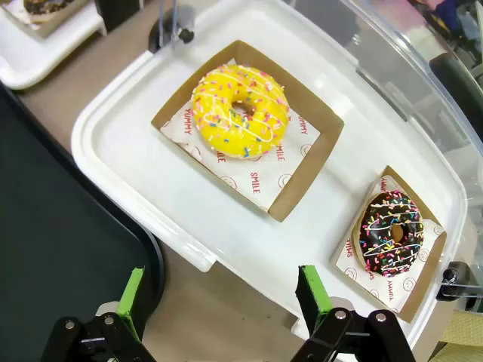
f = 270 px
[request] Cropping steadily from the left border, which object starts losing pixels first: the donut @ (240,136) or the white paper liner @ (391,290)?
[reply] the donut
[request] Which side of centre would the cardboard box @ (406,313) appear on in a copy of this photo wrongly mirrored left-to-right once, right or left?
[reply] left
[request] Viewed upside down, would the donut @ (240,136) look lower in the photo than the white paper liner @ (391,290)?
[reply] yes
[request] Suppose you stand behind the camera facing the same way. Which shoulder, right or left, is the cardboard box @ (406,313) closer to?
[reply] right
